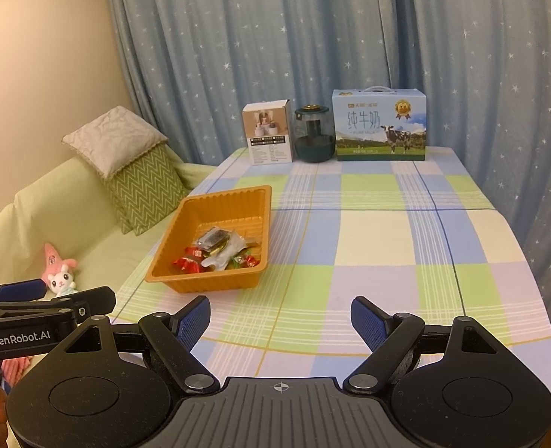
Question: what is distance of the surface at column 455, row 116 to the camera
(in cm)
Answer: Roughly 78.0 centimeters from the viewpoint.

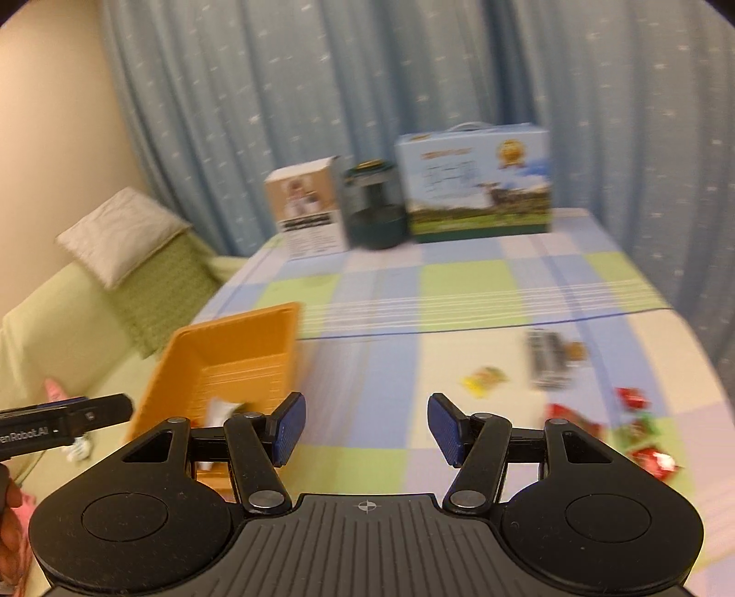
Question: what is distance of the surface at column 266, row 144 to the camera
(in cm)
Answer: Roughly 99.7 centimeters from the viewpoint.

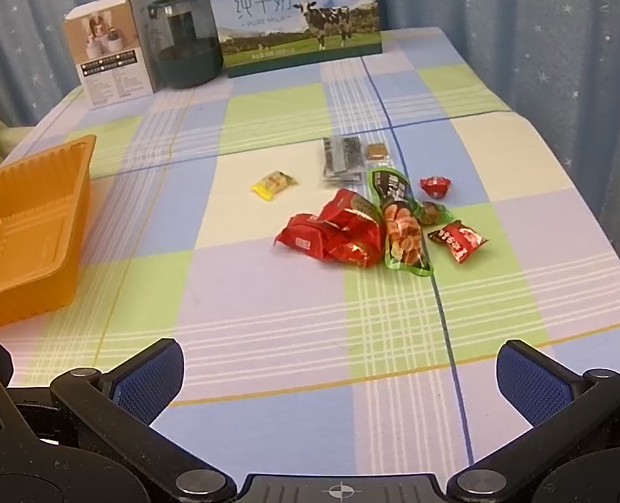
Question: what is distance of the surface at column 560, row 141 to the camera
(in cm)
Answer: Roughly 97.3 centimeters from the viewpoint.

